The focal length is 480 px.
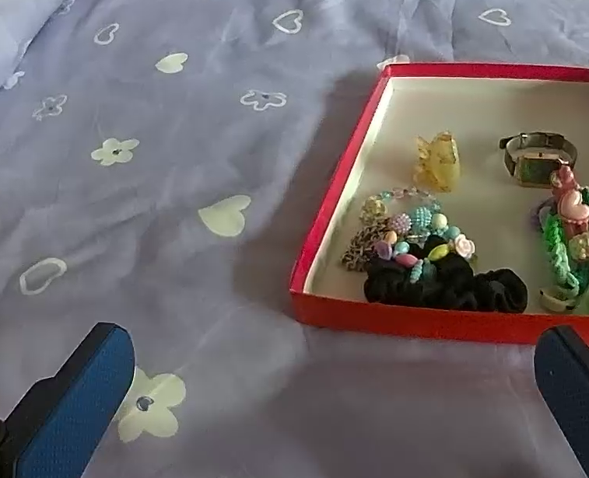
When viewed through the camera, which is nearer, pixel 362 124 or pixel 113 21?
pixel 362 124

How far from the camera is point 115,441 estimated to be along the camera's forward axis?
20.2 cm

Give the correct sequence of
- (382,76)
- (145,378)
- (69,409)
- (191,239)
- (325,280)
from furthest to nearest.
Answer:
(382,76) > (191,239) > (325,280) > (145,378) > (69,409)

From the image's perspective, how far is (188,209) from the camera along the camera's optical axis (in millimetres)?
334

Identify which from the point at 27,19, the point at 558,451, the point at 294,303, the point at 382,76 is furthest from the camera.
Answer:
the point at 27,19

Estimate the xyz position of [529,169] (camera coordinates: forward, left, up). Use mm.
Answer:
(303, -163, 46)

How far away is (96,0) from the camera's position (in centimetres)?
59.0

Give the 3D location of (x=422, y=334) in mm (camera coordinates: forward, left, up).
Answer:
(237, -64, -50)

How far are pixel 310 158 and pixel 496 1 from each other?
342 mm

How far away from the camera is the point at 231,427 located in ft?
0.682

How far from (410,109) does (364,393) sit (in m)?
0.279

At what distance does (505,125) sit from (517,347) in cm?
21.8

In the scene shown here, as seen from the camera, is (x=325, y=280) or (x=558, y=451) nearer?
(x=558, y=451)

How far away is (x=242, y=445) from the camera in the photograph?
199 mm

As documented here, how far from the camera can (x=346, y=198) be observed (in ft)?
1.076

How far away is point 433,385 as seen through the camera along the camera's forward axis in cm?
21.4

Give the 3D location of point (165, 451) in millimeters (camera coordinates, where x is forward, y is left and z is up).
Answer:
(198, 60, -97)

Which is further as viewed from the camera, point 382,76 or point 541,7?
point 541,7

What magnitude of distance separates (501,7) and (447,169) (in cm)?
30.9

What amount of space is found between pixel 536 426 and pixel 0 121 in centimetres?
57.1

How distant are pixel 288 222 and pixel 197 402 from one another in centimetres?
13.8

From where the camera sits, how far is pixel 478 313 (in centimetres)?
21.4

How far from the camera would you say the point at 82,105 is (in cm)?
46.5
